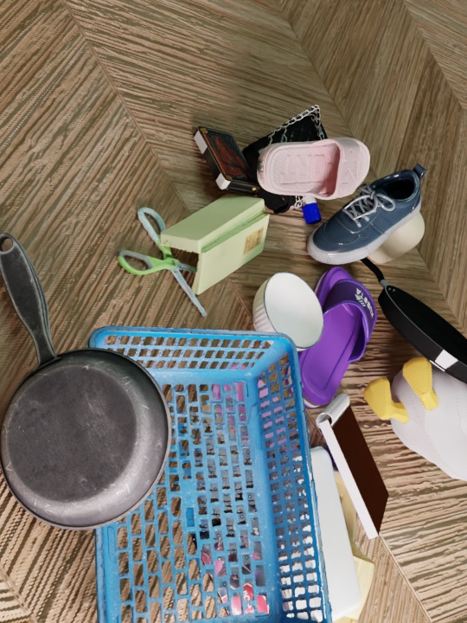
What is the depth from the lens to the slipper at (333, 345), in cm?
122.9
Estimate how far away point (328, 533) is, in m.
0.945
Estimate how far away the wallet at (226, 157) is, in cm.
119.7
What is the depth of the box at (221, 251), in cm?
113.2
